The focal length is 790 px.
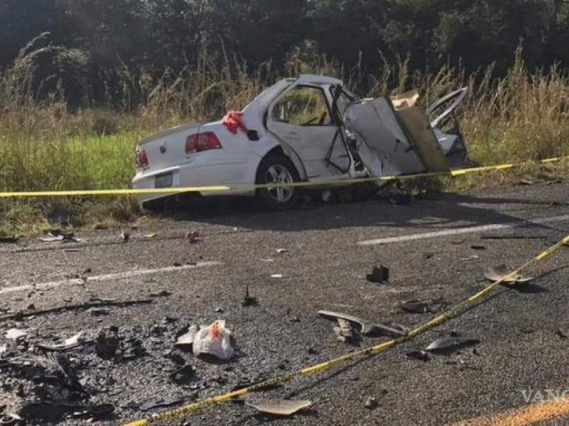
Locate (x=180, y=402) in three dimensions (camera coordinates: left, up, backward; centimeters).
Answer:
(46, -84, -352)

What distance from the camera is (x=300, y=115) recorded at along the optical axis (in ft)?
31.5

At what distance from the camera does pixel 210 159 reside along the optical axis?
858cm

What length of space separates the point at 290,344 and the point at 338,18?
113ft

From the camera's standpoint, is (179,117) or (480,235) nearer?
(480,235)

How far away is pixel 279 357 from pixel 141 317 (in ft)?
3.57

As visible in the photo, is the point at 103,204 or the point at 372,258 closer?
the point at 372,258

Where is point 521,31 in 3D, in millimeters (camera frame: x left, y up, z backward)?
(-10369, 7978, -34102)

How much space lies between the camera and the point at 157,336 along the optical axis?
173 inches

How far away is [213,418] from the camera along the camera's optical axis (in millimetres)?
3356

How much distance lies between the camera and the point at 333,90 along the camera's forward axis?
31.0ft

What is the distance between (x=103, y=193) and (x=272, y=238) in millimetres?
1579

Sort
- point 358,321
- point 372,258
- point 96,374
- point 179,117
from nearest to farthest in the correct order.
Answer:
1. point 96,374
2. point 358,321
3. point 372,258
4. point 179,117

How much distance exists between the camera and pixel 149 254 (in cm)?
664

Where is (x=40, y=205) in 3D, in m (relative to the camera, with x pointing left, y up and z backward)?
(2.66, 0.08, -8.70)

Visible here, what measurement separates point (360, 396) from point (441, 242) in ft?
11.3

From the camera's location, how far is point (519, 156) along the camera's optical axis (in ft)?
41.6

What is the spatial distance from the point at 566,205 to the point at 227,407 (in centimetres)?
635

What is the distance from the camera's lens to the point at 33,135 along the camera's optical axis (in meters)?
10.1

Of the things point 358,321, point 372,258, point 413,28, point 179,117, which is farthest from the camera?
point 413,28

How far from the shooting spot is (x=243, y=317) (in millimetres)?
4747

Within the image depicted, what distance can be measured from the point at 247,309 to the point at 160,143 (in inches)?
167

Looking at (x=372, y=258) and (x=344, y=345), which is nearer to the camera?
(x=344, y=345)
